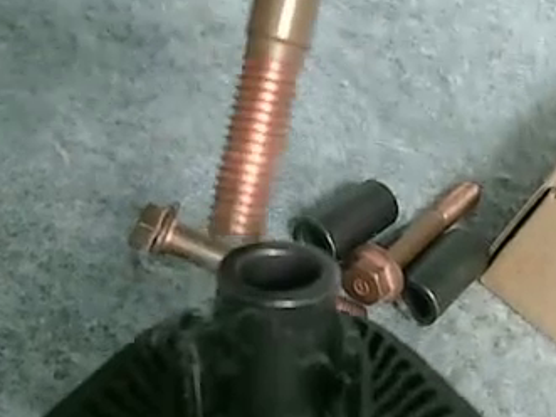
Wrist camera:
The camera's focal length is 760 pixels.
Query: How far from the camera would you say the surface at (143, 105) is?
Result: 26.6cm
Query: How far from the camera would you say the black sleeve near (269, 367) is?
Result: 10.9cm
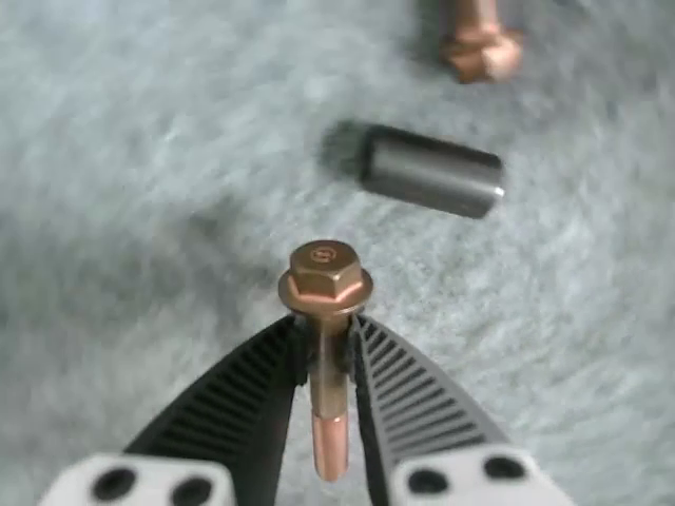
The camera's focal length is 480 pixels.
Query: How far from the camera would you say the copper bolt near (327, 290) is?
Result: 10.6cm
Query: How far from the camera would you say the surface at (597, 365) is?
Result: 16.9cm
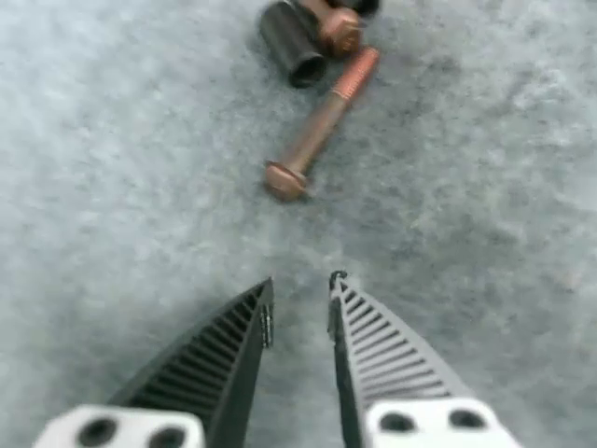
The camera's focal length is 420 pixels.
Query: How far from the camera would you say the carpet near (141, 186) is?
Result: 18.1cm
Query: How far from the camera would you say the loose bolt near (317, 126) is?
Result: 16.4cm
